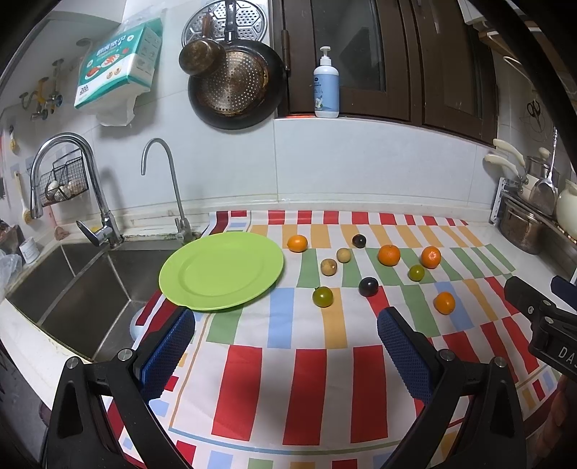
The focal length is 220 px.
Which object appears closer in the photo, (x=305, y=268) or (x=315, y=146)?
(x=305, y=268)

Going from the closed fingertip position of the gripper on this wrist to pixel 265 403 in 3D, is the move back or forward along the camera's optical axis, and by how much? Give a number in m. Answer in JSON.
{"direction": "forward", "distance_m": 0.052}

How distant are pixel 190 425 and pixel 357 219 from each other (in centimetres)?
52.5

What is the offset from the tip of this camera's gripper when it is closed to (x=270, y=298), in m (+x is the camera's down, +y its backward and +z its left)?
(0.043, -0.188, 0.022)

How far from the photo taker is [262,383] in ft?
0.67

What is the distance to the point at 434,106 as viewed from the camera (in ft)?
1.44

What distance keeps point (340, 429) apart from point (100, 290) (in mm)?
669

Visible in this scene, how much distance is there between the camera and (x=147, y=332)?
254 millimetres

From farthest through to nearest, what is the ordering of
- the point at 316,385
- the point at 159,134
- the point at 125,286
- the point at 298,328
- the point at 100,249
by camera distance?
the point at 125,286 → the point at 100,249 → the point at 159,134 → the point at 298,328 → the point at 316,385

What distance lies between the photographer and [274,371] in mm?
216

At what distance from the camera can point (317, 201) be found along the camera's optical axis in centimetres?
54.2

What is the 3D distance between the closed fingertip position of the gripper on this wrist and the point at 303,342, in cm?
14.6

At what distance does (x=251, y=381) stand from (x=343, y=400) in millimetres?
100

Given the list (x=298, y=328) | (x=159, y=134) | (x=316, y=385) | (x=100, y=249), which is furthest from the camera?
(x=100, y=249)

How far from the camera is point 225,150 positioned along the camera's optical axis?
0.49 metres

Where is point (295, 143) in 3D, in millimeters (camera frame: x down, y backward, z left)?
(-236, -478, -21)

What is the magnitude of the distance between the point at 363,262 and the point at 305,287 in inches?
4.93

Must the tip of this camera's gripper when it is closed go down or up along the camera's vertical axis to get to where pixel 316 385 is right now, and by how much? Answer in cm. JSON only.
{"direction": "down", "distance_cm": 11.3}

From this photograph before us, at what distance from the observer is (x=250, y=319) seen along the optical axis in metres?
0.28

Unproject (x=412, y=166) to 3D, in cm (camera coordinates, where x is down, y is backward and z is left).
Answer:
(-20.4, -48.4, -32.8)

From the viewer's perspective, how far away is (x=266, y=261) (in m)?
0.38

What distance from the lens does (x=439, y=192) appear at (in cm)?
51.0

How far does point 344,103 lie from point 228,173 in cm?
35.2

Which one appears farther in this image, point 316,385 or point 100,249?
point 100,249

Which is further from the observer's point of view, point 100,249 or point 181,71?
point 100,249

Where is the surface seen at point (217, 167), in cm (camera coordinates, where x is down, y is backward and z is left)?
(-19.5, -51.2, 17.2)

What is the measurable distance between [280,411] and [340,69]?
2.278 feet
